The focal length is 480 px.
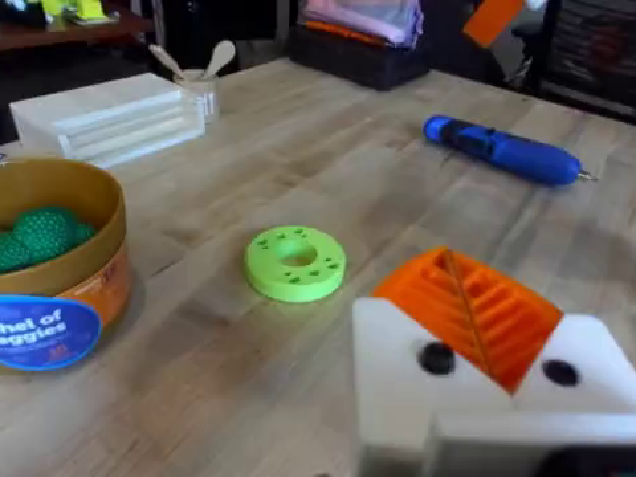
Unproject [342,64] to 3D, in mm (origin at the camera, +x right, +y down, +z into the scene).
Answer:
(43, -305, 847)

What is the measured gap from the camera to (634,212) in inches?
22.19

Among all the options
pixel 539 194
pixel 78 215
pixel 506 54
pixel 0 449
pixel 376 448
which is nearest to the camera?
pixel 376 448

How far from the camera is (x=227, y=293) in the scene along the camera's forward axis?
15.92 inches

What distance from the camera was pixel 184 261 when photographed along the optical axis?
434mm

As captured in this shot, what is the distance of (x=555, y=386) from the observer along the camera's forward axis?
0.104 metres

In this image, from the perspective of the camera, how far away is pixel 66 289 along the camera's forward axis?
28.7 centimetres

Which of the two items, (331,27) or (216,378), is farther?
(331,27)

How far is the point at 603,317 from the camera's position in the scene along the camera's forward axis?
414 millimetres

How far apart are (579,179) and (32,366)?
2.057ft

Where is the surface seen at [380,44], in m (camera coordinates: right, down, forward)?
(0.106, -0.327, 0.814)

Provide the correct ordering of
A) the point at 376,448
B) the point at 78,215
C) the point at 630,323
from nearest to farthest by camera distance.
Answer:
the point at 376,448, the point at 78,215, the point at 630,323

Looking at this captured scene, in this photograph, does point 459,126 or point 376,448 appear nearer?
point 376,448

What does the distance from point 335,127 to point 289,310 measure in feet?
1.227

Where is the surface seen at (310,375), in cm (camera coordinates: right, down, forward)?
(-0.5, 9.8, 34.3)

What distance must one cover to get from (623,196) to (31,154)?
0.707 metres

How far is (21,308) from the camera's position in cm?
27.6

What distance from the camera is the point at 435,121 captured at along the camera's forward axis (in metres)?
0.666

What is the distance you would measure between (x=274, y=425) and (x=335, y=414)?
0.041 meters

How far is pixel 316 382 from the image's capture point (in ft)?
1.113

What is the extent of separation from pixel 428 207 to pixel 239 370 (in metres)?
0.296

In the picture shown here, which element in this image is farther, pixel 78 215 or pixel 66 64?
pixel 66 64

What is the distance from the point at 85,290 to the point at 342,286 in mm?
205
